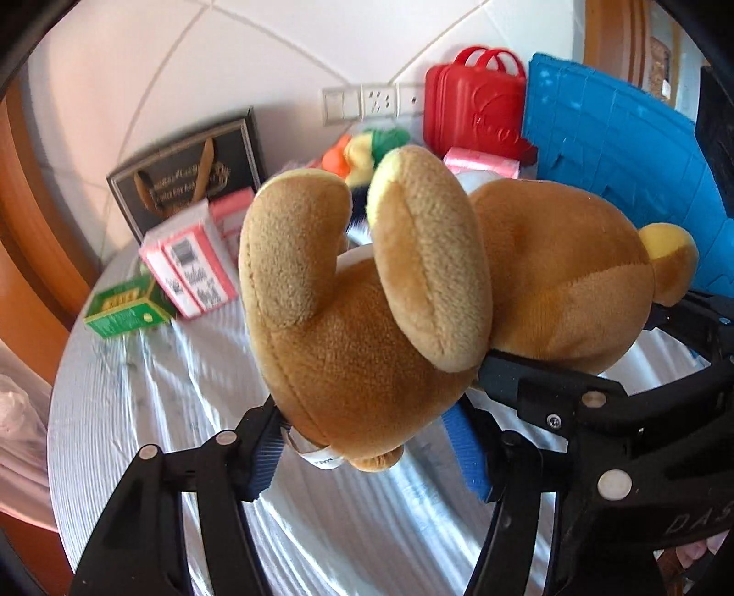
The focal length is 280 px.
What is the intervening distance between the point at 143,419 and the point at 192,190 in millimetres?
350

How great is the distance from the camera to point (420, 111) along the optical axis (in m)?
0.519

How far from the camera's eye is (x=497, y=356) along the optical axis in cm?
7.6

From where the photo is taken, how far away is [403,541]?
0.513 feet

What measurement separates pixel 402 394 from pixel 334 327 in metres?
0.026

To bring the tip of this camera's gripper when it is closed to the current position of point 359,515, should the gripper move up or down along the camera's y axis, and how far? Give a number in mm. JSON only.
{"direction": "down", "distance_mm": 122}

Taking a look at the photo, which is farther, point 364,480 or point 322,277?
point 364,480

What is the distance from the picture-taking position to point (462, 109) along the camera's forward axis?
1.335 feet

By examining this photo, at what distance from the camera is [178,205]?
1.228 ft

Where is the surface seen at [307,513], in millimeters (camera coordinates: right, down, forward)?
(-45, 158, 173)

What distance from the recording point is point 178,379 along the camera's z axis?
24.7 centimetres

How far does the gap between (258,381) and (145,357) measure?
0.168m

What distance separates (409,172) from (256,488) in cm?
8.6

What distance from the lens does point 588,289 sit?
6.8 centimetres

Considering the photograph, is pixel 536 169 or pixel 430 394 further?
pixel 536 169

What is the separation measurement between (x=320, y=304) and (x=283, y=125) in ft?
1.795

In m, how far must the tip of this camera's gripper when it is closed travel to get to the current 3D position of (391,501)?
0.123

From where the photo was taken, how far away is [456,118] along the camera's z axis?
0.426 metres

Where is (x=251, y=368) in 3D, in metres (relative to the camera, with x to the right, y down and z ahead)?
(-0.110, 0.058, 0.256)

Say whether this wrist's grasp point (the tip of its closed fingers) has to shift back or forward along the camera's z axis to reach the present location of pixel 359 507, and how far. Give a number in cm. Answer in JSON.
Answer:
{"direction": "forward", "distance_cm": 4.6}

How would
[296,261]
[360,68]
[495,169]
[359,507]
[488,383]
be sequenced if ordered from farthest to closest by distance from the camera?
[360,68] → [495,169] → [359,507] → [488,383] → [296,261]

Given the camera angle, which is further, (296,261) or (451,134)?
(451,134)

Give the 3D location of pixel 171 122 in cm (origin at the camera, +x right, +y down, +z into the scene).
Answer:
(-36.0, -35.0, 34.4)

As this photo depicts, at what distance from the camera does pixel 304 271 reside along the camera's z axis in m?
0.062

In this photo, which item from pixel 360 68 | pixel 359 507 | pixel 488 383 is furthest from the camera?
pixel 360 68

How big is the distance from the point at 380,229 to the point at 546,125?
21.62 inches

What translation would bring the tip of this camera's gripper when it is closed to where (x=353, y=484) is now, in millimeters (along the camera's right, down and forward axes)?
(-9, 101, 58)
